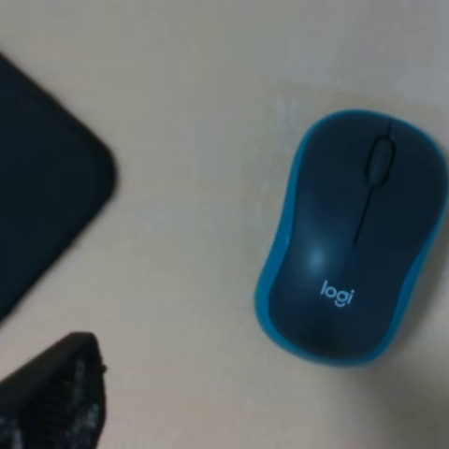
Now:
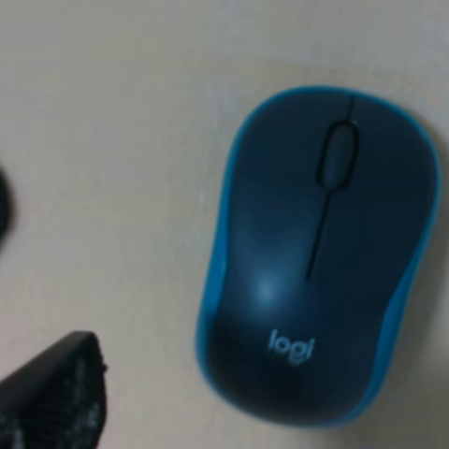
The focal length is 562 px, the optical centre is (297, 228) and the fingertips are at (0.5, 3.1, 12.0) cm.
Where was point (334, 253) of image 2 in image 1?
[373, 229]
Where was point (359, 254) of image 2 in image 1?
[391, 232]
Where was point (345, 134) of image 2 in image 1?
[386, 145]
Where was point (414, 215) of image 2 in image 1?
[431, 209]
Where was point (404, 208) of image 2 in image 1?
[424, 203]
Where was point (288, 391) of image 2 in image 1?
[330, 328]
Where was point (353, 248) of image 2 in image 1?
[387, 227]
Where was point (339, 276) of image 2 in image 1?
[376, 246]
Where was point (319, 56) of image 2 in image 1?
[364, 88]
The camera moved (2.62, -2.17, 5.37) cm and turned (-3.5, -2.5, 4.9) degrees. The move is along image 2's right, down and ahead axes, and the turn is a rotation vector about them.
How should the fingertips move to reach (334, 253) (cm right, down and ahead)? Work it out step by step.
In image 1: (373, 229)
Lens distortion: small
Without the rotation = (373, 229) rotated by (3.5, 2.5, -4.9) degrees = (397, 187)
Parallax in y = 187 - 253 = -66 px
Pixels from centre = 187 - 228 = -41 px
Depth = (focal length * move down - pixels from centre * move ahead) / parallax = (562 * (-2.17) - (-41) * 5.37) / (-66) = (-1219.54 - (-220.17)) / (-66) = -999.37 / (-66) = 15.1 cm
Right of the camera = (x - centre x) * depth / focal length = (334 - 297) * 15.1 / 562 = 1.0 cm
Down from the camera = (y - centre y) * depth / focal length = (253 - 228) * 15.1 / 562 = 0.7 cm
Offset = (right, down, depth) - fingertips = (1.0, 0.7, 15.1) - (0.5, 3.1, 12.0) = (0.5, -2.4, 3.1) cm
Would the fingertips close on that exact spot? no
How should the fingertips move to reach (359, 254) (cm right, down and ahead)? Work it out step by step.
In image 1: (391, 232)
Lens distortion: small
Without the rotation = (391, 232) rotated by (3.5, 2.5, -4.9) degrees = (415, 188)
Parallax in y = 188 - 254 = -66 px
Pixels from centre = 188 - 228 = -40 px
Depth = (focal length * move down - pixels from centre * move ahead) / parallax = (562 * (-2.17) - (-40) * 5.37) / (-66) = (-1219.54 - (-214.8)) / (-66) = -1004.74 / (-66) = 15.2 cm
Right of the camera = (x - centre x) * depth / focal length = (359 - 297) * 15.2 / 562 = 1.7 cm
Down from the camera = (y - centre y) * depth / focal length = (254 - 228) * 15.2 / 562 = 0.7 cm
Offset = (right, down, depth) - fingertips = (1.7, 0.7, 15.2) - (0.5, 3.1, 12.0) = (1.2, -2.4, 3.2) cm
Would the fingertips close on that exact spot? no
